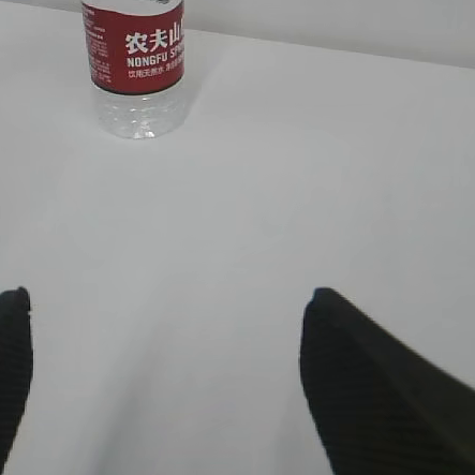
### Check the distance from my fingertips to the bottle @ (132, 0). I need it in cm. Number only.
22.0

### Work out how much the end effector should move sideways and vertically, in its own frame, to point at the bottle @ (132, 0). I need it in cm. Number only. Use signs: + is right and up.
[-1.4, 5.2]

